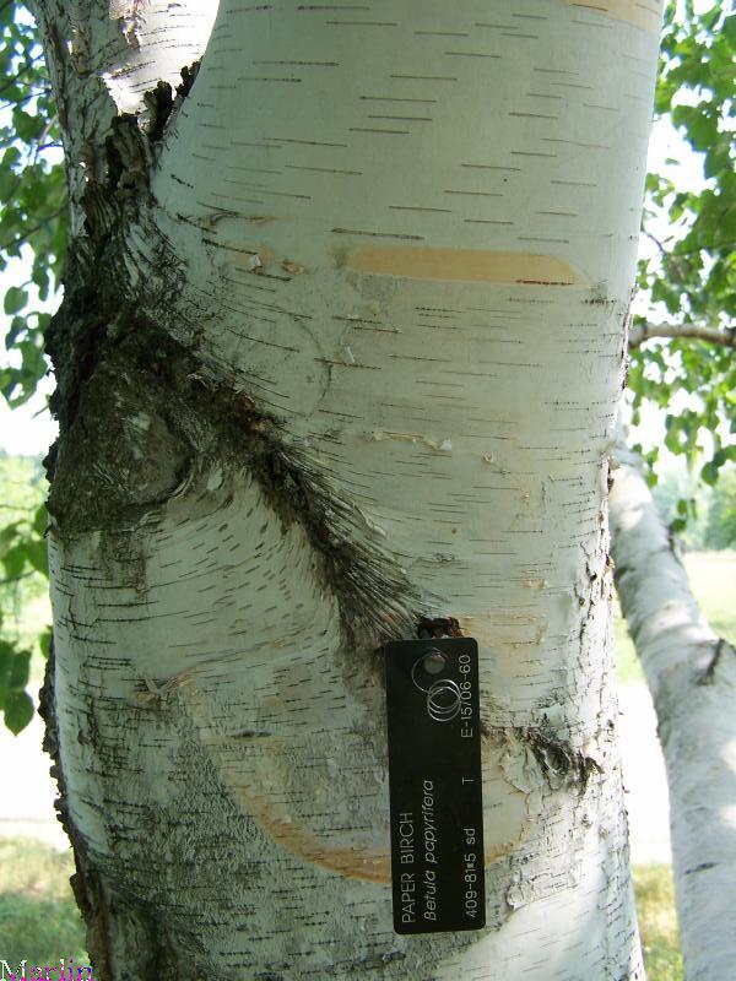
**Question:** Tell me the distance from the viewpoint to the black metal label tag.
**Answer:** 45.0 centimetres.

**Question:** Tell me the width of the black metal label tag in the real world.
**Answer:** 3.1 centimetres.

**Question:** Actual length of the black metal label tag, please.
**Answer:** 9.9 centimetres.

